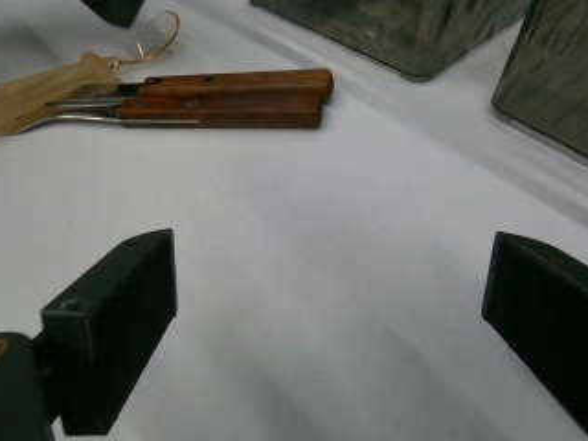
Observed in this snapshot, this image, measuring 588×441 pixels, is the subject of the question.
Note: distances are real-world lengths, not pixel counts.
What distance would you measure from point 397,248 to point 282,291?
4.4 centimetres

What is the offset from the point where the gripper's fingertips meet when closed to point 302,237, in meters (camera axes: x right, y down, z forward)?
(-0.005, 0.000, 0.038)

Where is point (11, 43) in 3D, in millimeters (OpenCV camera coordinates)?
(-186, -117, 260)

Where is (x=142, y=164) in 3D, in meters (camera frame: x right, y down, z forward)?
(-0.069, -0.025, 0.180)

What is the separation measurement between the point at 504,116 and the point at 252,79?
0.120 meters

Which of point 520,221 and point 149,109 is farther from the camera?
point 149,109

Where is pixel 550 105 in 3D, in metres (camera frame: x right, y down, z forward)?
(0.105, -0.047, 0.163)

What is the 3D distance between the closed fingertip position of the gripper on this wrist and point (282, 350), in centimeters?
3.8

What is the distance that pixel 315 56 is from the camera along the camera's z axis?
0.225m

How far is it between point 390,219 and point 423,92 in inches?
3.29

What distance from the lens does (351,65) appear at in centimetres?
21.8

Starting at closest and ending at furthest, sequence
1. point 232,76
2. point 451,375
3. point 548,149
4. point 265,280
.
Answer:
point 451,375 < point 265,280 < point 548,149 < point 232,76

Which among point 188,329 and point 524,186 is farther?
point 524,186

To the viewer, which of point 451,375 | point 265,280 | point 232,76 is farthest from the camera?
point 232,76

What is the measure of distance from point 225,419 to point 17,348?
0.069 meters

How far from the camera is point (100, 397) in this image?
0.209 ft

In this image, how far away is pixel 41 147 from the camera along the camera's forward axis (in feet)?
0.630

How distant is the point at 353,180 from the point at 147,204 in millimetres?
86

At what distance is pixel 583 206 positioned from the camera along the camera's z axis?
152 millimetres

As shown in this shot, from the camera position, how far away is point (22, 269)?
14.9 centimetres

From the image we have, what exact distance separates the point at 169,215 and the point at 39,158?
80 mm

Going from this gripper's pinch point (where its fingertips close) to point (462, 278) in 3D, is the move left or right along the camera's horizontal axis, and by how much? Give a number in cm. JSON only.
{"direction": "right", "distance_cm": 4.9}

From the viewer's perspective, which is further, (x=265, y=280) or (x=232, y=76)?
(x=232, y=76)

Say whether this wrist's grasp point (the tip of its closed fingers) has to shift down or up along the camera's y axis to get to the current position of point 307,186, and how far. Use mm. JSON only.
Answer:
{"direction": "up", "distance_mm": 21}

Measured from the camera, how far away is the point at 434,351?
121 millimetres

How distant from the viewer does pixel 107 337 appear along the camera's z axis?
6.5 cm

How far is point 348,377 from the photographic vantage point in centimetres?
11.8
